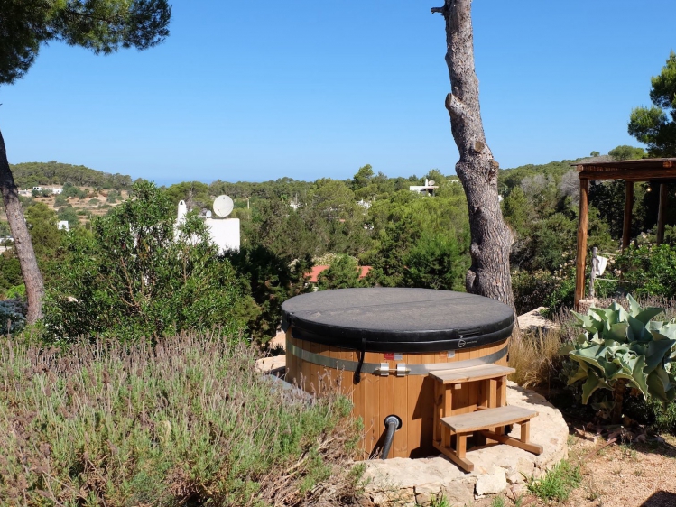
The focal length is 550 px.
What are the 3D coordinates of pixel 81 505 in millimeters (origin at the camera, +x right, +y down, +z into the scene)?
(-1098, 1084, 2433)

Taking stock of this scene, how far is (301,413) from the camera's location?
9.78ft

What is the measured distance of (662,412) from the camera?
437 cm

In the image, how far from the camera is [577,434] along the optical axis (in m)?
4.47

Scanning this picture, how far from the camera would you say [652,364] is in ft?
12.9

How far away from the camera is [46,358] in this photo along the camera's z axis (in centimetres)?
407

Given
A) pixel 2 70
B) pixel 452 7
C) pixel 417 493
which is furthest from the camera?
pixel 2 70

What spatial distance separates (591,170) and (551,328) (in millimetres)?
2371

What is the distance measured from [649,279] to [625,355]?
4283 mm

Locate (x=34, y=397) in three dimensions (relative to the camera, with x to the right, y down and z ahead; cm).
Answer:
(-158, 75, 296)

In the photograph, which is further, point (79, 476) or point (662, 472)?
point (662, 472)

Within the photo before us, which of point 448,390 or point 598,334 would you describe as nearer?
point 448,390

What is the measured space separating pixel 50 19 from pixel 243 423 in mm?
7880

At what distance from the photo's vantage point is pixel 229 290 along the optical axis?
5.12 meters

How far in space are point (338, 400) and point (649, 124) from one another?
1741cm

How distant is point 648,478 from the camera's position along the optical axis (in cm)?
370

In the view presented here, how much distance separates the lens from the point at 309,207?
97.2 ft

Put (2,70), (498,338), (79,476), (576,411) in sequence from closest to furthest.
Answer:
(79,476) → (498,338) → (576,411) → (2,70)

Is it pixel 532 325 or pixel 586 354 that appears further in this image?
pixel 532 325

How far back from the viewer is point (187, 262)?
4997 mm

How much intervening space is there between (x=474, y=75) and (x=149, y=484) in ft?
19.2

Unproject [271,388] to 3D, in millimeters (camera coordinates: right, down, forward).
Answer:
(-420, 855, 3524)

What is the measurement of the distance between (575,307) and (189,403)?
20.4 ft
